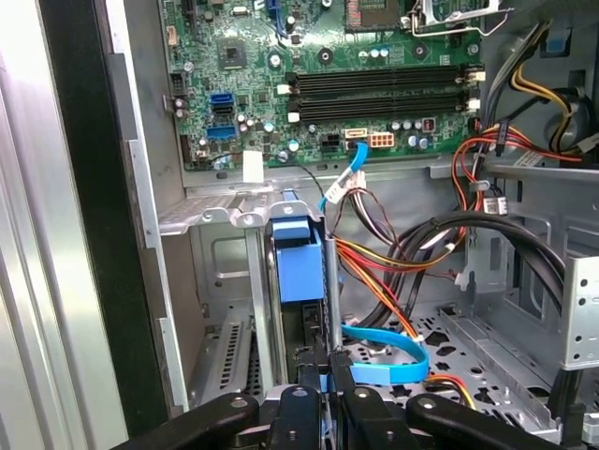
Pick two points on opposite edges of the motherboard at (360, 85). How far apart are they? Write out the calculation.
Physical size ~ 24.2 cm
Opposite edges: (171, 85), (476, 85)
Size in pixels = 476 - 171 = 305 px
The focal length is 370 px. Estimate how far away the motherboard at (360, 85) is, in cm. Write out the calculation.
Distance = focal length * physical size / size in pixels = 370 * 24.2 / 305 = 29.4 cm
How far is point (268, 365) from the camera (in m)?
0.185
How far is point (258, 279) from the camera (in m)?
0.176
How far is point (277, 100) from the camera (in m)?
0.291
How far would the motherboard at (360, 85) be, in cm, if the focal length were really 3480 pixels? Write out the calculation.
Distance = focal length * physical size / size in pixels = 3480 * 24.2 / 305 = 276.1 cm
